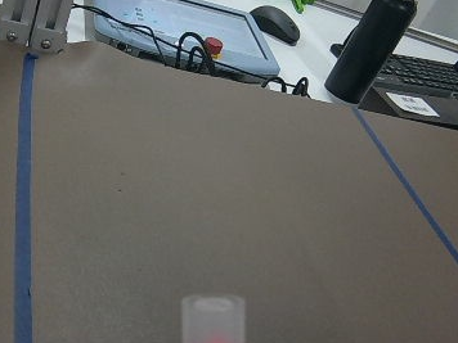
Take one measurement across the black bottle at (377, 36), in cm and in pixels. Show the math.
True span ~ 6.9 cm
Endpoints: (358, 24), (395, 48)
Apparent span = sqrt((395 - 358)**2 + (48 - 24)**2) = 44 px
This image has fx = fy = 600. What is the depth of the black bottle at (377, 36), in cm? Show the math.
Distance from the camera = focal length * true span / apparent span = 600 * 6.9 / 44 = 94.1 cm
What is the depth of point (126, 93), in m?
0.58
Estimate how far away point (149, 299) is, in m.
0.39
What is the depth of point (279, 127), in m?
0.63
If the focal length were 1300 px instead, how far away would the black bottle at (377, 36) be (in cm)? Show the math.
Distance from the camera = focal length * true span / apparent span = 1300 * 6.9 / 44 = 203.9 cm
